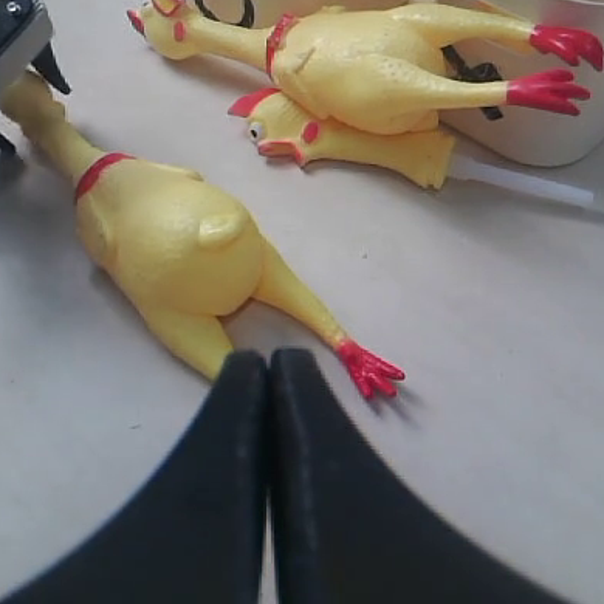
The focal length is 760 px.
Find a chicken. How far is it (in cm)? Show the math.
Location: (186, 253)
Edge pixels: (134, 305), (240, 203)
Span in the image = sqrt((240 - 134)**2 + (305 - 203)**2) = 147 px
True span ~ 8.7 cm
Depth = focal length * true span / span in the image = 760 * 8.7 / 147 = 45.0 cm
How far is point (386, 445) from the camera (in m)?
0.406
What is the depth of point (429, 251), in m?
0.497
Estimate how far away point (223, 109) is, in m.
0.598
